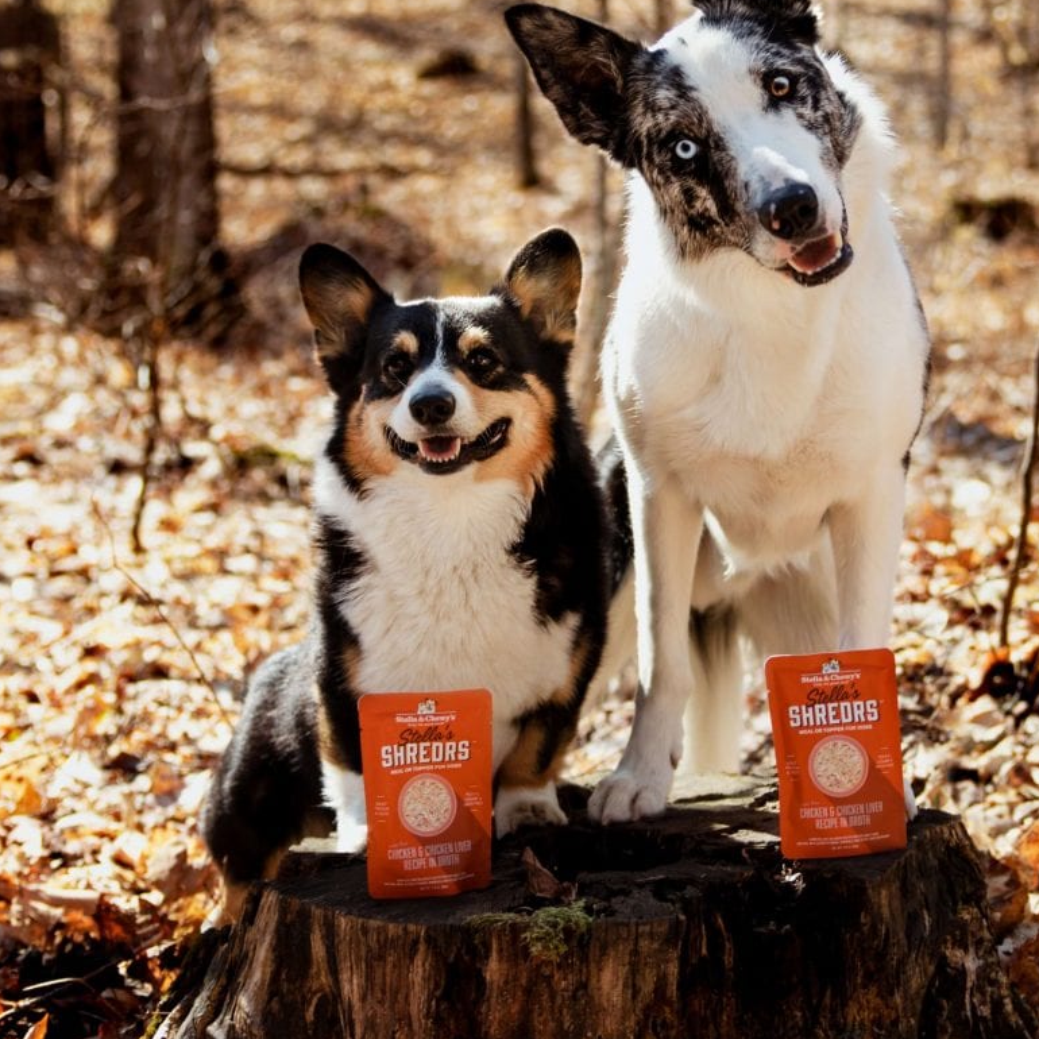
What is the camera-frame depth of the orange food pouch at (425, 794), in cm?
293.6
